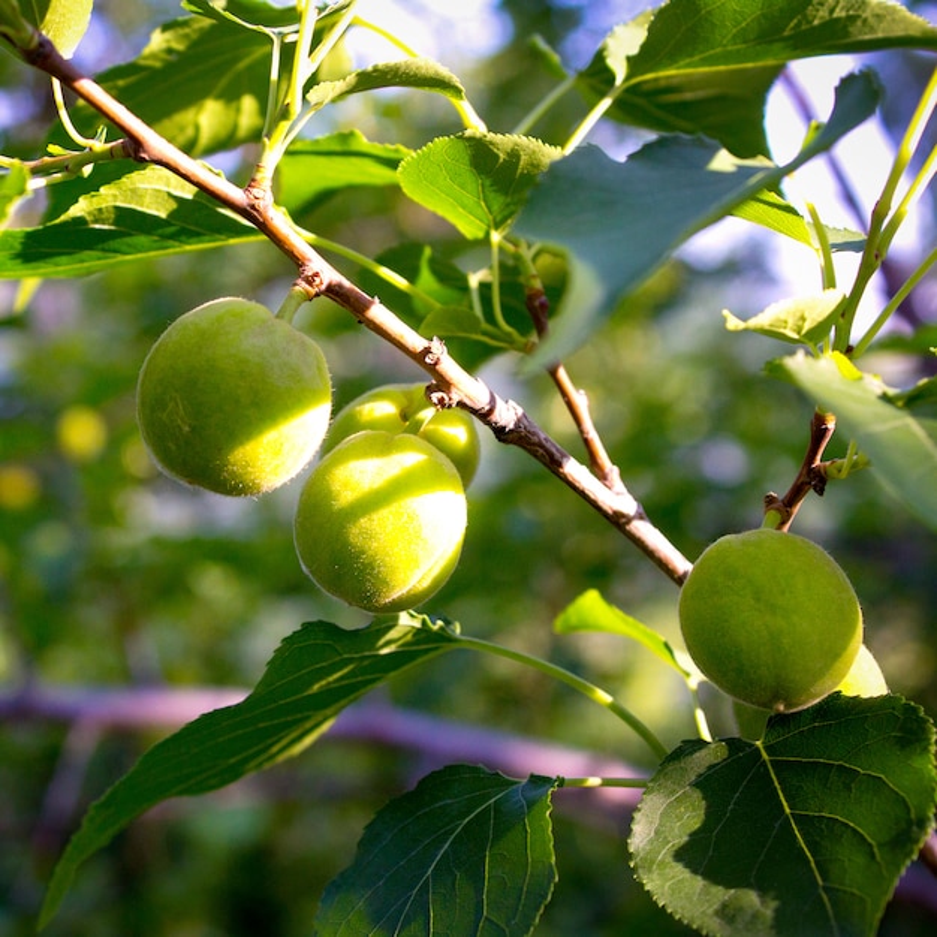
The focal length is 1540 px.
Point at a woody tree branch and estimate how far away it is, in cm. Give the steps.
Position in the image: (373, 315)
Opposite edges: (32, 39), (684, 566)
Span in pixels = sqrt((684 - 32)^2 + (566 - 39)^2) = 838 px
Real span: about 14.0 cm
Depth = focal length * real span / span in pixels = 1540 * 14.0 / 838 = 25.7 cm
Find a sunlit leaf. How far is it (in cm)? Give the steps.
Position in the image: (258, 725)
Opposite edges: (45, 898), (425, 620)
Span in pixels = sqrt((425 - 45)^2 + (898 - 620)^2) = 471 px
Real span: about 9.0 cm
Depth = focal length * real span / span in pixels = 1540 * 9.0 / 471 = 29.4 cm
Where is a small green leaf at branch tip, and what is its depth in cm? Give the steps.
Position in the image: (476, 178)
Opposite edges: (403, 189), (560, 156)
Span in pixels = sqrt((560 - 403)^2 + (189 - 156)^2) = 160 px
Real span: about 2.9 cm
Depth = focal length * real span / span in pixels = 1540 * 2.9 / 160 = 27.9 cm
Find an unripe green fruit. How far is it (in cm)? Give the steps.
Position in the image: (234, 398)
Opposite edges: (141, 368), (325, 430)
Span in pixels = sqrt((325 - 141)^2 + (430 - 368)^2) = 194 px
Real span: about 3.3 cm
Depth = focal length * real span / span in pixels = 1540 * 3.3 / 194 = 26.2 cm
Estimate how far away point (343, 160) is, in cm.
32.3
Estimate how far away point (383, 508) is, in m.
0.267
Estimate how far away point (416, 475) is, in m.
0.271
